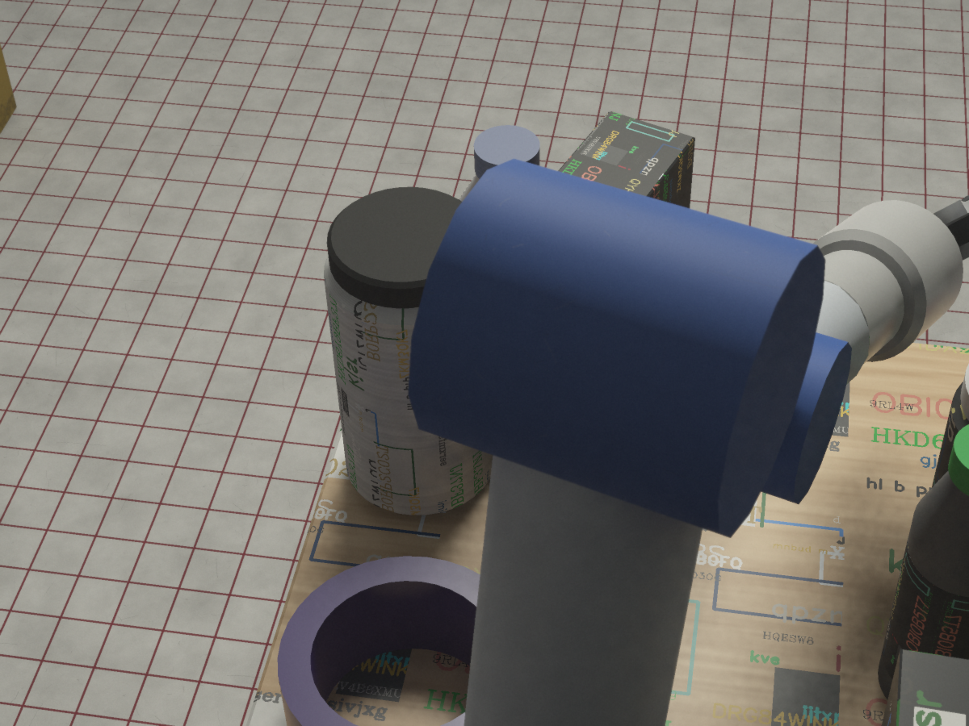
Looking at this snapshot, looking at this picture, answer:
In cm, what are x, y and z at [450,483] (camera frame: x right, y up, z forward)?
(-1.6, -5.6, 80.6)

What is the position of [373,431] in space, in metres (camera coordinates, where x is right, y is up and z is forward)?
(-0.050, -0.031, 0.784)

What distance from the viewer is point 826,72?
83.30 inches

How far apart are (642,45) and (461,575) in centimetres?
152.3

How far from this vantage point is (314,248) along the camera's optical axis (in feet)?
6.242

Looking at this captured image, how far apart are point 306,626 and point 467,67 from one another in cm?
149.8

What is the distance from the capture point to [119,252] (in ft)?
6.251

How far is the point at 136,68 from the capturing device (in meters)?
2.154

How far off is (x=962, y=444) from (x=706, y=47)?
1.570m

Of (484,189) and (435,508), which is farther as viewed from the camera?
(435,508)

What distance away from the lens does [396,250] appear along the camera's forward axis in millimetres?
734

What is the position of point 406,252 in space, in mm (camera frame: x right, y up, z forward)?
(-33, 47, 734)

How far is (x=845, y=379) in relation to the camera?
64.8 cm

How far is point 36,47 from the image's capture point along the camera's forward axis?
2.193 meters

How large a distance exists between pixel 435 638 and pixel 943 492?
0.757 feet

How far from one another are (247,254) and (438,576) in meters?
1.203

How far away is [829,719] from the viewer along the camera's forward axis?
0.738 metres

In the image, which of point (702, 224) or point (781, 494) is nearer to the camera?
point (702, 224)

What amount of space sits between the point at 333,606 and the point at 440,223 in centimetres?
16.9

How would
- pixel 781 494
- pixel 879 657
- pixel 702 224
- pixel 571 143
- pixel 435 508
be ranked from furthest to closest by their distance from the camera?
pixel 571 143 → pixel 435 508 → pixel 879 657 → pixel 781 494 → pixel 702 224

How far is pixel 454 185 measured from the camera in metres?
1.974

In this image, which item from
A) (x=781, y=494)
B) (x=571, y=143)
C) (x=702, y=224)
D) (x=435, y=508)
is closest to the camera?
(x=702, y=224)

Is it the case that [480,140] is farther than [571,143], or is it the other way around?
[571,143]
